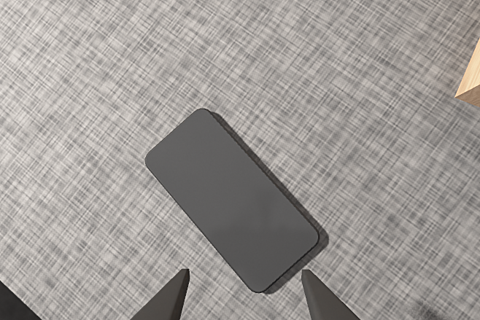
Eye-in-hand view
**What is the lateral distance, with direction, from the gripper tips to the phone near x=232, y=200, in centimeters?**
Left: 1.0 cm.

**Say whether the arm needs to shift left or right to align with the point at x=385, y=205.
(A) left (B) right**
(B)

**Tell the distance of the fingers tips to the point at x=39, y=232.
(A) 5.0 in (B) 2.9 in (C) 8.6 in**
(C)

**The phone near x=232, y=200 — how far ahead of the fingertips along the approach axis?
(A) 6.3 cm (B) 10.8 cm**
(B)

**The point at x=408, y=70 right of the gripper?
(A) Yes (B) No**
(A)

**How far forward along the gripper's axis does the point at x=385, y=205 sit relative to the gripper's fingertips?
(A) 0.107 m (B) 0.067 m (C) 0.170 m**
(A)

